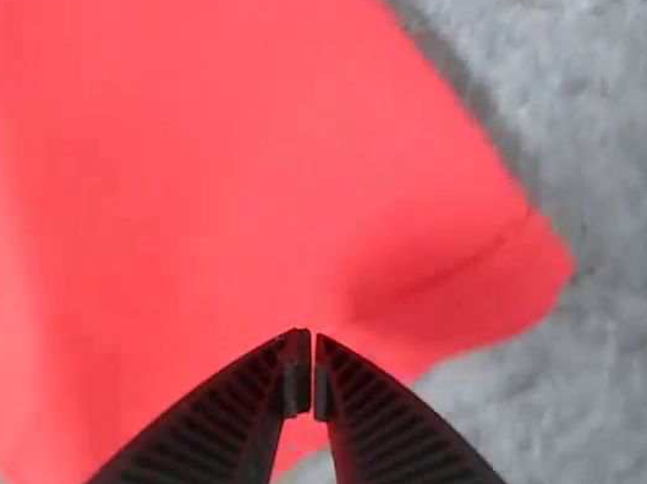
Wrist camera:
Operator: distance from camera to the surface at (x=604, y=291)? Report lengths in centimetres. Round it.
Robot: approximately 14 centimetres
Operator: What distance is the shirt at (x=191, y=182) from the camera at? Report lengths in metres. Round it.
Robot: approximately 0.14 metres
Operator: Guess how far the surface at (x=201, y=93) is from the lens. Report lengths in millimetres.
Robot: approximately 130 millimetres
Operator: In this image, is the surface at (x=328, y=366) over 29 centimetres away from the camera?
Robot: no
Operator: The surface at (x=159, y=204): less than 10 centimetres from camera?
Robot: no
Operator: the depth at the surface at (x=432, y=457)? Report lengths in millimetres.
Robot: approximately 89 millimetres
